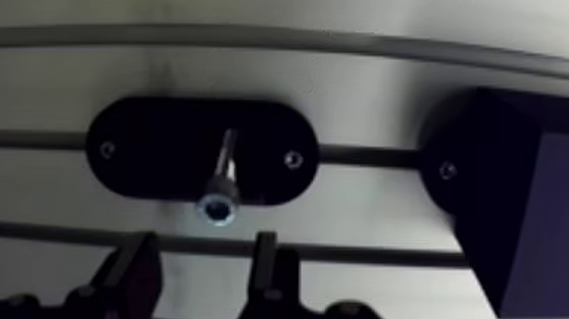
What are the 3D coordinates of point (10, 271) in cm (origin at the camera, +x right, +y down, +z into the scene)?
(-15.1, 5.9, 27.7)

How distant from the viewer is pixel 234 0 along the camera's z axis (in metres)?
0.23

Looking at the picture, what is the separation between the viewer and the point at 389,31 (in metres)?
0.23

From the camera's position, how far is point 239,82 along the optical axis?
0.24 m

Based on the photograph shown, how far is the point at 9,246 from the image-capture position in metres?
0.27

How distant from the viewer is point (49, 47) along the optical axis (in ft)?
0.78

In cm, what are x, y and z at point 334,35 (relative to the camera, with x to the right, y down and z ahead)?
(2.1, -5.4, 24.0)

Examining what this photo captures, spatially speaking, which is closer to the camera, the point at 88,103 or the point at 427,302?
the point at 88,103

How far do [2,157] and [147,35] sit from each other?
0.10 meters

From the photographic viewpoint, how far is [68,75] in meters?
0.24

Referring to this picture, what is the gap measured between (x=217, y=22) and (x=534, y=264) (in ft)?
0.52

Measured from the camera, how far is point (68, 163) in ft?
0.84

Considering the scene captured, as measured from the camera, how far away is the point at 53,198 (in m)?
0.26

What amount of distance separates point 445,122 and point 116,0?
155 millimetres

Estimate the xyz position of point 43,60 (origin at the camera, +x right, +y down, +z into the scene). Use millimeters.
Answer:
(-111, -47, 240)

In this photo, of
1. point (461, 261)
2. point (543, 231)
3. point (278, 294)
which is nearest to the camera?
point (278, 294)

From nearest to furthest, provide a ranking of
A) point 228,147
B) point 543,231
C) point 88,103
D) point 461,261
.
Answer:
point 543,231
point 228,147
point 88,103
point 461,261

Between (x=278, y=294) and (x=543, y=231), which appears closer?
(x=278, y=294)

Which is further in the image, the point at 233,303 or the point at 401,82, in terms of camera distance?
the point at 233,303

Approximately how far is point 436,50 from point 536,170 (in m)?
0.09

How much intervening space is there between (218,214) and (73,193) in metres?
0.10

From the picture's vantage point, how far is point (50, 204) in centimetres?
26.3

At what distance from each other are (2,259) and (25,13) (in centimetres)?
13.3
